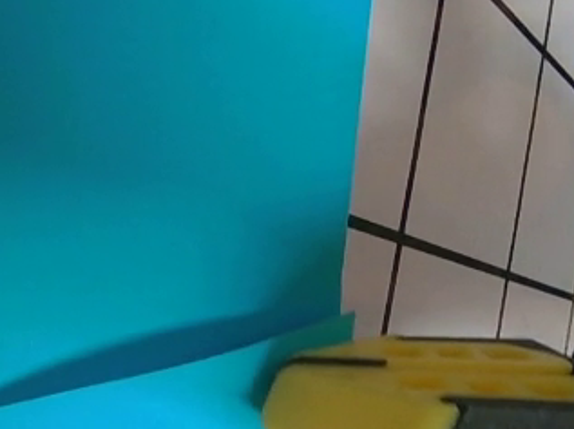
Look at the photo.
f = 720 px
camera-nearest of the spot at pixel <230, 361> and the spot at pixel <120, 149> = The spot at pixel <120, 149>.
the spot at pixel <484, 78> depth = 28 cm.
farther target (the spot at pixel <140, 337>, the spot at pixel <491, 142>) = The spot at pixel <491, 142>.
depth to the spot at pixel <80, 404> = 13 cm.
estimated 3D distance, the spot at pixel <491, 142> to the spot at pixel <80, 404> = 21 cm.
range to the spot at pixel <457, 78> = 27 cm.
